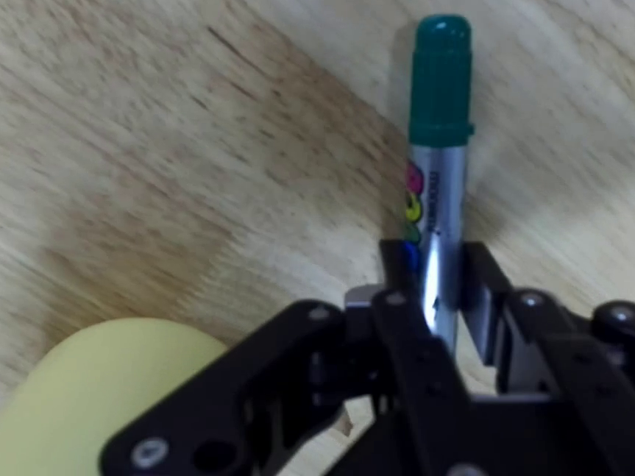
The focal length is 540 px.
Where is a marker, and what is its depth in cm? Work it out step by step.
Pixel: (441, 129)
Edge pixels: (406, 181), (464, 184)
Apparent size = √((464 − 406)² + (184 − 181)²) = 58 px
Real size ≈ 1.6 cm
Depth = focal length × real size ÷ apparent size = 540 × 1.6 ÷ 58 = 14.9 cm
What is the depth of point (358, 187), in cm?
17.0
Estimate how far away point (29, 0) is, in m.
0.15
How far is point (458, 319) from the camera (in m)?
0.19
